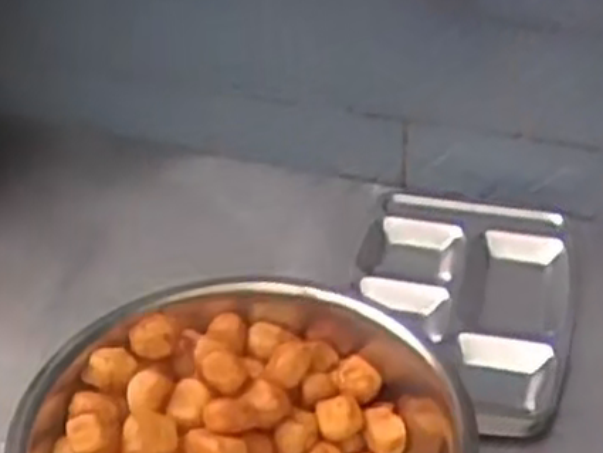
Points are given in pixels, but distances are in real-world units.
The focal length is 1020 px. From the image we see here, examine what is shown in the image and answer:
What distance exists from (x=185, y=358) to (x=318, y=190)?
0.468 meters

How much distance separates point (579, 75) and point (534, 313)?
26.7 cm

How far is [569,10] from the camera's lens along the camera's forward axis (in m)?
1.111

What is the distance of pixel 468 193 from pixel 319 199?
228mm

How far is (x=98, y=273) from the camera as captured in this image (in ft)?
4.432

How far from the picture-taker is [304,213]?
1.420 m

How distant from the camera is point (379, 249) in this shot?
1208mm

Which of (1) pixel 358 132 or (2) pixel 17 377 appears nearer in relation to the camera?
(2) pixel 17 377

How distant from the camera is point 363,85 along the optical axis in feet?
4.251

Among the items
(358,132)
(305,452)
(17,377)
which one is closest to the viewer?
(305,452)

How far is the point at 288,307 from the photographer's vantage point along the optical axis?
1.040 metres

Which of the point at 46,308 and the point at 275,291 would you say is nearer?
the point at 275,291

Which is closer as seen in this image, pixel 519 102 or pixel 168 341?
pixel 168 341

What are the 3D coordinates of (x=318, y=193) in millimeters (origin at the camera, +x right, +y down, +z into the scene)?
(23, -44, 1406)

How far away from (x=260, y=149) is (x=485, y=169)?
31.0cm

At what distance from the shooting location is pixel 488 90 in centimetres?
119.8

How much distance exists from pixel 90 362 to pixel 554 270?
1.827 feet

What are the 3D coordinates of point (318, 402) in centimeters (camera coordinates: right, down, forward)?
(1.6, 16.4, 95.1)

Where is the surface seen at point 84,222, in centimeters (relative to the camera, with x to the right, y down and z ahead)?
(-31.1, -0.6, 146.0)

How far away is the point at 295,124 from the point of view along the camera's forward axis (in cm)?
133.0

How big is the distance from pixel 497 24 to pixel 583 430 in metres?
0.448

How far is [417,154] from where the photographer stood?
1.266 meters

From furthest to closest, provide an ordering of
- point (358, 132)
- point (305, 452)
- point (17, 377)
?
1. point (358, 132)
2. point (17, 377)
3. point (305, 452)
